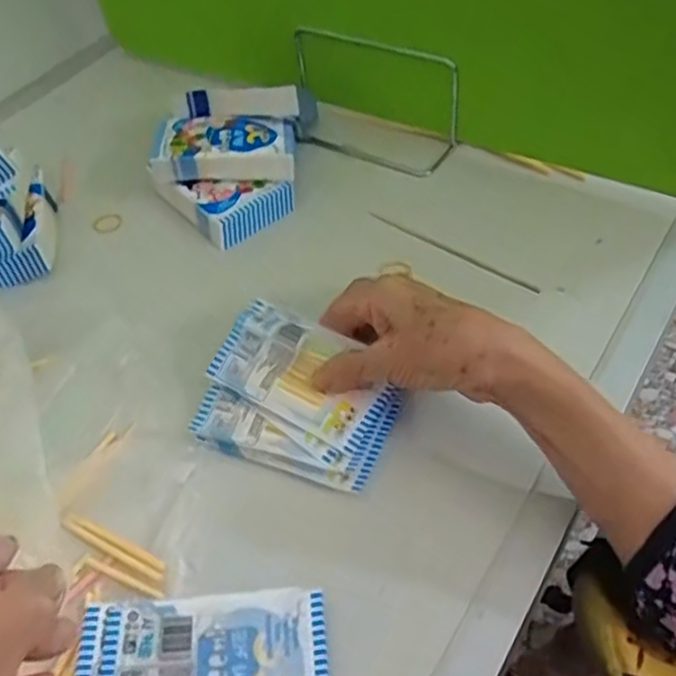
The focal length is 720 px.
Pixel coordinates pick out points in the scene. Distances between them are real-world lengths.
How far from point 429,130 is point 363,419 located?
0.955 feet

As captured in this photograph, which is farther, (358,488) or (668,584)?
(358,488)

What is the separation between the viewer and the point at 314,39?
1.918ft

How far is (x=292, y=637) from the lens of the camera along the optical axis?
33.8 centimetres

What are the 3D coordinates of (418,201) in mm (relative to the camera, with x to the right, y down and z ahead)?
(61, -103, 547)

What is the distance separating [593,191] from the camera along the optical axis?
53.7 centimetres

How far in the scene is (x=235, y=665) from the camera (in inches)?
13.18

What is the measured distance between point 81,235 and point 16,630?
37.5 centimetres

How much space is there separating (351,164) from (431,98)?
8.1 cm

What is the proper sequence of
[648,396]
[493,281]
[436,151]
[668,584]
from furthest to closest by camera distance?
[648,396], [436,151], [493,281], [668,584]

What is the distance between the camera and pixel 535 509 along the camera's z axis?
0.377 metres

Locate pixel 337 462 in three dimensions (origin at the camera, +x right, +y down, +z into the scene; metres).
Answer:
(0.000, 0.068, 0.391)

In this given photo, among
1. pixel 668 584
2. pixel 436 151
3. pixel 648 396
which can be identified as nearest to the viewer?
pixel 668 584

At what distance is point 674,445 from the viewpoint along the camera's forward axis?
3.178 ft

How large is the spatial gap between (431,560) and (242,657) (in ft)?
0.341

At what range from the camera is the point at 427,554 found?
36.8 cm

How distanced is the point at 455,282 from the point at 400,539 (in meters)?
0.208

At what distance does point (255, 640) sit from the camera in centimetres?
34.0

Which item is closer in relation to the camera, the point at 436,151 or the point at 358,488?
the point at 358,488

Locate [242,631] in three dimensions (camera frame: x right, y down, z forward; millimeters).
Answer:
(-46, 140, 344)

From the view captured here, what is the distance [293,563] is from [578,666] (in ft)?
1.909

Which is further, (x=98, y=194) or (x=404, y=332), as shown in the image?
(x=98, y=194)

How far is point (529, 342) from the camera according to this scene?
34.7 centimetres
